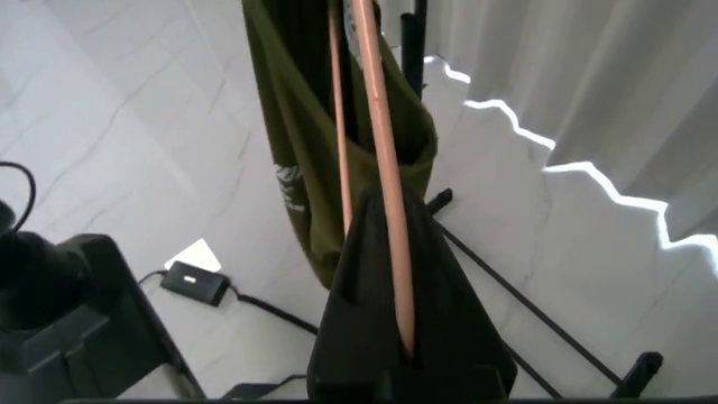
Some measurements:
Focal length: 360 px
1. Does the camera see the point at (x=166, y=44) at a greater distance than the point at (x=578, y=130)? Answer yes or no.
yes
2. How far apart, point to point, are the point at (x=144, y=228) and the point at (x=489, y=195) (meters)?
around 1.28 m
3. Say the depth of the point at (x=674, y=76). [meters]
around 0.92 m
